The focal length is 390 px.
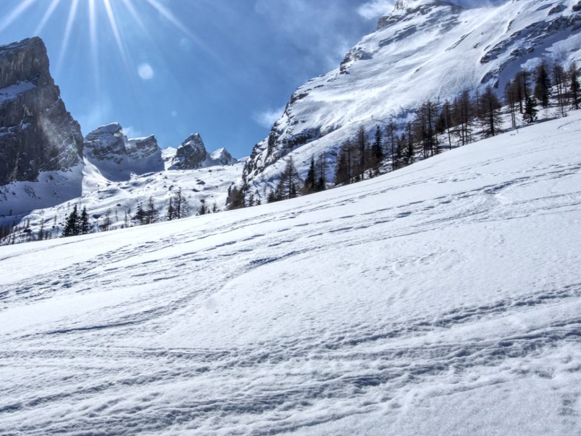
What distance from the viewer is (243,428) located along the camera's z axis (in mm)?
2835

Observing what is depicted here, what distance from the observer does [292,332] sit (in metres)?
4.23

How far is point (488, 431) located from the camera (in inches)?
112

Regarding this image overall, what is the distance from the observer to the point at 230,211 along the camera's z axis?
15.7m

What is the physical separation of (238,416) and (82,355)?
6.87 ft

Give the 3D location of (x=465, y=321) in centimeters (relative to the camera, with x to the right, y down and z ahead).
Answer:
(156, 94, 428)

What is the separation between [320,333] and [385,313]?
2.54ft

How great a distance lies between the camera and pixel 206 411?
9.89 feet

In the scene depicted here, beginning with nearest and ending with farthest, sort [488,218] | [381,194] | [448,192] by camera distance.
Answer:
[488,218]
[448,192]
[381,194]

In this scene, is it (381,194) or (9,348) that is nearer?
(9,348)

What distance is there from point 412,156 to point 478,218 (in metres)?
47.3

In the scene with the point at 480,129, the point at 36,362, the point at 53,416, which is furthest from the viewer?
the point at 480,129

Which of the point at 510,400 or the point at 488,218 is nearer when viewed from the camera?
the point at 510,400

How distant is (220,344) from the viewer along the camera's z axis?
405 centimetres

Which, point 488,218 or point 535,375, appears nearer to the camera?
point 535,375

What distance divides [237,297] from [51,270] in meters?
5.35

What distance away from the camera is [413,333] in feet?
13.4

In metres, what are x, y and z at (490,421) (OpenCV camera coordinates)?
(1.17, 1.24, 2.91)

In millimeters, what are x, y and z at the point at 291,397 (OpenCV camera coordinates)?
(-49, 1335, 3178)

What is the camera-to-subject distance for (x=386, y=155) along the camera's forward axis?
73227mm

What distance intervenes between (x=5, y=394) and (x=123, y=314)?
1818 millimetres

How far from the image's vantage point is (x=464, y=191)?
11.8m

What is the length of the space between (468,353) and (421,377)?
555 mm
